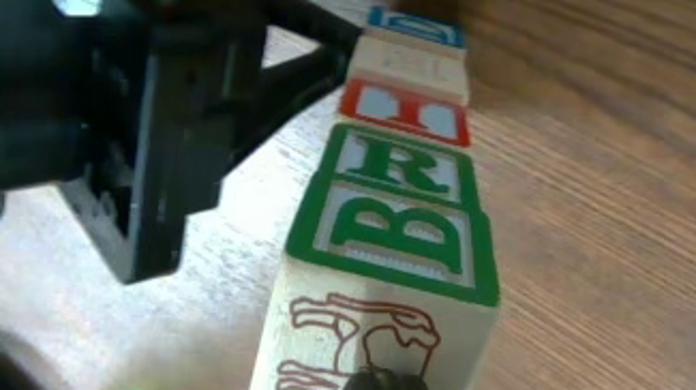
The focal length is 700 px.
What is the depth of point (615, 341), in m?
0.217
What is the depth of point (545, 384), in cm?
23.4
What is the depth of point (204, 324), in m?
0.329
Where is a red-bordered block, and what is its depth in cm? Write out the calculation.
Pixel: (377, 103)
Edge pixels: (343, 95), (468, 127)
Apparent span = √((468 − 343)² + (127 − 95)²) = 129 px
Physical span ≈ 2.8 cm
Depth = focal length × physical span / apparent span = 700 × 2.8 / 129 = 15.2 cm
